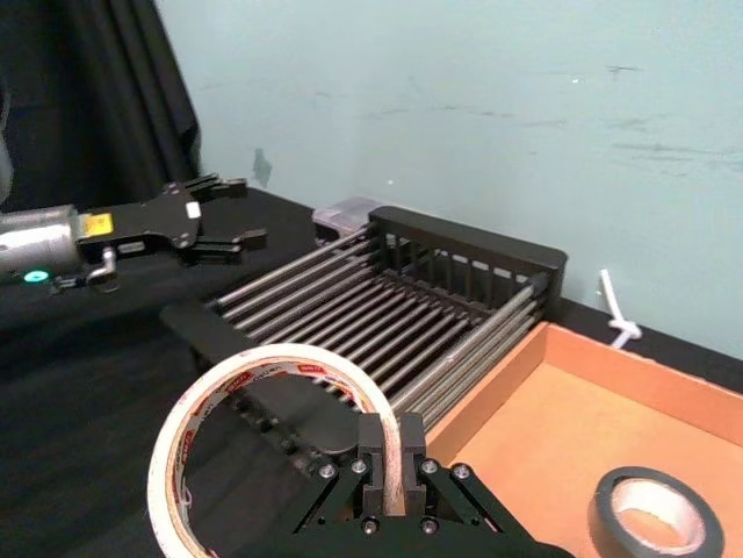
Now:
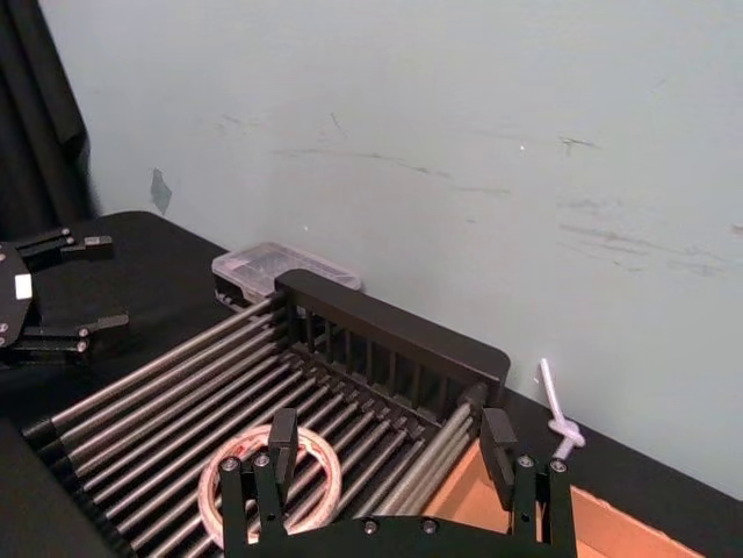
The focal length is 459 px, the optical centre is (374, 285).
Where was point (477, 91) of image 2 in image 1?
[534, 37]
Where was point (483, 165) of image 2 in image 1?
[542, 101]
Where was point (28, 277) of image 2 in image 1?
[196, 203]
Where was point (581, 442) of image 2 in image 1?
[637, 334]
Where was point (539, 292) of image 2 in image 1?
[596, 208]
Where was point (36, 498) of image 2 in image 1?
[223, 335]
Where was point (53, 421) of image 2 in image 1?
[220, 303]
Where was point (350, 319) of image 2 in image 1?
[432, 237]
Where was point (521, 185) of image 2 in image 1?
[576, 113]
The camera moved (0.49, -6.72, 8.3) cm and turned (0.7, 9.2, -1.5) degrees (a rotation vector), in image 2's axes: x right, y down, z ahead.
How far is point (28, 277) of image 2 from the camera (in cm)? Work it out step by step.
Same point in image 1: (196, 203)
Lens distortion: small
With the camera's turn undone = (196, 203) rotated by (-0.7, -9.2, 1.5) degrees = (108, 196)
Parallax in y = 196 - 277 = -81 px
Pixels from centre = 196 - 285 = -89 px
Depth = (focal length * move down - pixels from centre * move ahead) / parallax = (459 * (-6.72) - (-89) * 8.3) / (-81) = (-3084.48 - (-738.7)) / (-81) = -2345.78 / (-81) = 29.0 cm
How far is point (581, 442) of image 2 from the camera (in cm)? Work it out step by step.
Same point in image 1: (637, 334)
Lens distortion: small
With the camera's turn undone = (637, 334) rotated by (-0.7, -9.2, 1.5) degrees = (546, 341)
Parallax in y = 341 - 442 = -101 px
Pixels from centre = 341 - 285 = 56 px
Depth = (focal length * move down - pixels from centre * move ahead) / parallax = (459 * (-6.72) - 56 * 8.3) / (-101) = (-3084.48 - 464.8) / (-101) = -3549.28 / (-101) = 35.1 cm
